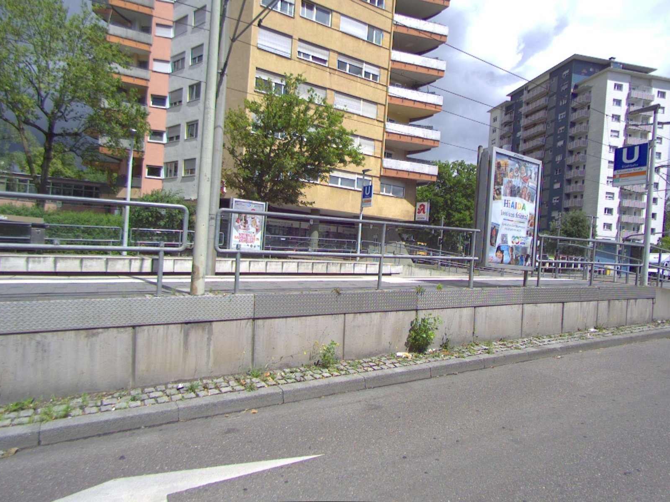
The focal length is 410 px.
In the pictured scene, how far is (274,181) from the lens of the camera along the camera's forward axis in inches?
928

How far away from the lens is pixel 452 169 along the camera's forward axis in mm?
44215

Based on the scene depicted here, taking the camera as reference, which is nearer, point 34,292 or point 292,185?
point 34,292

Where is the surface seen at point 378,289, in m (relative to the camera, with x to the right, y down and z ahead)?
(0.57, 0.48, 5.40)

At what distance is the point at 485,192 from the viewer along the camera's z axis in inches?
261

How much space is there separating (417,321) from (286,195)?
20247mm

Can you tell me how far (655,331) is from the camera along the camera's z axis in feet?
28.0

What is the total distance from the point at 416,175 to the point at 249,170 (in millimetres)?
15502

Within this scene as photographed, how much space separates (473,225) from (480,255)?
48cm

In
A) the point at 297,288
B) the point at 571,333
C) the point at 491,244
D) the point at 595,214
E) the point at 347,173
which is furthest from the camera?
the point at 595,214

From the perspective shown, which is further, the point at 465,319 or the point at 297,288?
the point at 465,319

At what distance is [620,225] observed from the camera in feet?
259

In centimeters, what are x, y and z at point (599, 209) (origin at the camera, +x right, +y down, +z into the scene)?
(4884, -734, 7712)

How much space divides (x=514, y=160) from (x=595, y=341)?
3.40 m

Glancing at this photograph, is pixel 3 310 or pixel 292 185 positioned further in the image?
pixel 292 185

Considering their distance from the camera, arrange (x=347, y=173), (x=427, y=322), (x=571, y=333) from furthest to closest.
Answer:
(x=347, y=173) → (x=571, y=333) → (x=427, y=322)

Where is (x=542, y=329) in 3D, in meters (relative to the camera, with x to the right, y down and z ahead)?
(3.72, 1.36, 7.44)

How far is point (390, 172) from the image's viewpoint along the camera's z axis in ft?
108

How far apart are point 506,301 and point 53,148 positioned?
28775 mm

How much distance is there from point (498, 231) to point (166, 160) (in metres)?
31.6

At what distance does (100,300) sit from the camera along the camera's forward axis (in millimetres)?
3727

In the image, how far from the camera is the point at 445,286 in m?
6.24

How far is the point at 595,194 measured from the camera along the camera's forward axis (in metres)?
76.9
